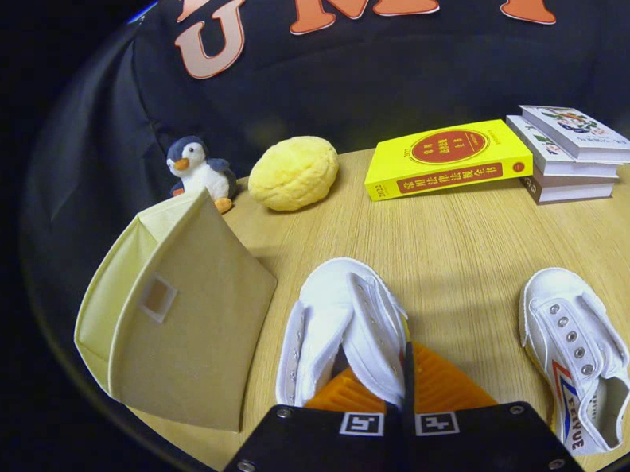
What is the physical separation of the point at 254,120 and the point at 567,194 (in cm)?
78.9

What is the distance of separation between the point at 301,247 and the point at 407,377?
1.040 feet

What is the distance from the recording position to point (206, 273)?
0.238m

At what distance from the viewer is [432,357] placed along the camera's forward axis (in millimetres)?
109

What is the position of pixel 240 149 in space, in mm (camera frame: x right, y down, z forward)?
(-262, -313, 797)

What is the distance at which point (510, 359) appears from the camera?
0.155 meters

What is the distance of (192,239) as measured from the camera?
0.226 m

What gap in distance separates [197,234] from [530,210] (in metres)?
0.418

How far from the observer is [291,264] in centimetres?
37.8

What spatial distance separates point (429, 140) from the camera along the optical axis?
0.417 meters

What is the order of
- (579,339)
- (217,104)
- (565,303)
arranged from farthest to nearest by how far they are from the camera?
(217,104) > (565,303) > (579,339)

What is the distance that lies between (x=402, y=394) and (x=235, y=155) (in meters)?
0.885

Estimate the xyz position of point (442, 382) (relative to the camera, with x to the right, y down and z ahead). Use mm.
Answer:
(48, 73, 84)

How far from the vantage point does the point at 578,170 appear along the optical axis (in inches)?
8.76

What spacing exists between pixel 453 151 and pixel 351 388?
15.92 inches

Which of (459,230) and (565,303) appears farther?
(459,230)

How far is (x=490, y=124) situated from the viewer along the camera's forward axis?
36.6cm

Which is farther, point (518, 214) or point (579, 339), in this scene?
point (518, 214)

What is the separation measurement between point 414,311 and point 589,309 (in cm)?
17.2

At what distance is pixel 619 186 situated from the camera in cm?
21.0

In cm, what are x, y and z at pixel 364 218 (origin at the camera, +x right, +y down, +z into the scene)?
(7.6, -3.2, 40.0)

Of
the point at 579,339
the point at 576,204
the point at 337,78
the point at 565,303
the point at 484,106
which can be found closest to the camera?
the point at 579,339

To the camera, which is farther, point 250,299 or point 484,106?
point 484,106
